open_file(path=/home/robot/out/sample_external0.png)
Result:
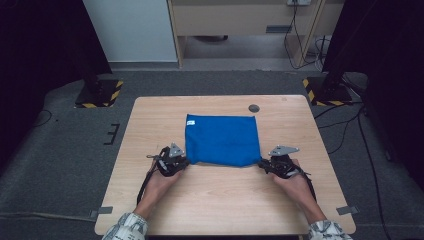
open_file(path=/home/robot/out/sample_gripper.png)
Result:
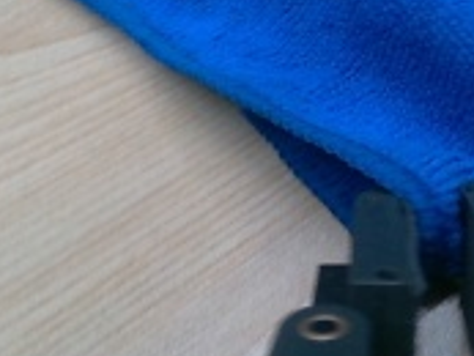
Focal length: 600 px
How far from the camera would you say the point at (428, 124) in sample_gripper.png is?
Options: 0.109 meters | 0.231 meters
0.109 meters

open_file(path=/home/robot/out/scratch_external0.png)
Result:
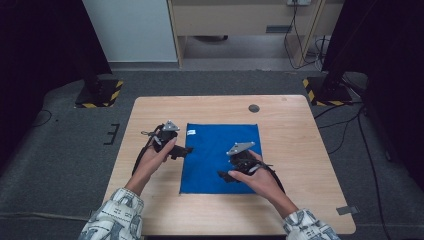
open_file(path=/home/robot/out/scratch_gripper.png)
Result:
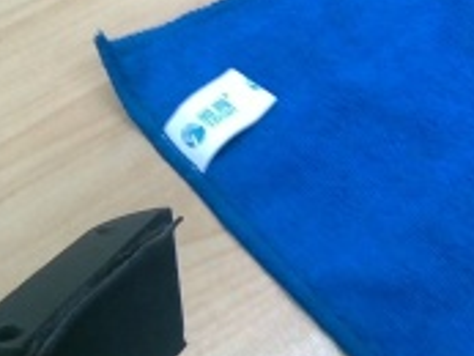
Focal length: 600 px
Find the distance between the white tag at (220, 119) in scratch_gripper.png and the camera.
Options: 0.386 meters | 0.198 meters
0.198 meters

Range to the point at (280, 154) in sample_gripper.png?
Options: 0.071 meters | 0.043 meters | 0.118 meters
0.118 meters

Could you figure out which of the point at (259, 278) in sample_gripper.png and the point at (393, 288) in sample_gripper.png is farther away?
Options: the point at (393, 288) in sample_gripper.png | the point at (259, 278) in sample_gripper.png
the point at (259, 278) in sample_gripper.png

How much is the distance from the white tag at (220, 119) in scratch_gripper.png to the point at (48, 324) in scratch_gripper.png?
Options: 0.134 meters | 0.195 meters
0.134 meters

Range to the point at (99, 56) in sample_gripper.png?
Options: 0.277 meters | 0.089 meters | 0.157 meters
0.157 meters

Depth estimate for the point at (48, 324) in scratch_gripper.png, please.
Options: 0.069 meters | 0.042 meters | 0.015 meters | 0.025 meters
0.069 meters

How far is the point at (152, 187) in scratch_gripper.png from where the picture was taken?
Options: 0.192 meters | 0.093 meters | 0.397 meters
0.192 meters

